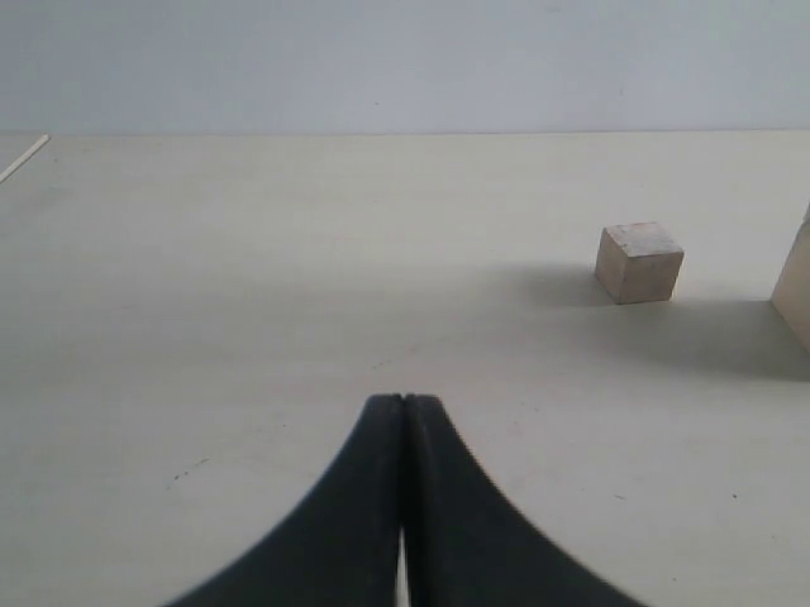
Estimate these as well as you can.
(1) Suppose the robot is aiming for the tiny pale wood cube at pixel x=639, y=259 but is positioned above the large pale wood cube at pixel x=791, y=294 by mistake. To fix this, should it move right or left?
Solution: left
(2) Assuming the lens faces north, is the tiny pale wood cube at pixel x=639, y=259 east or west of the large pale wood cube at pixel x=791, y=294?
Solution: west
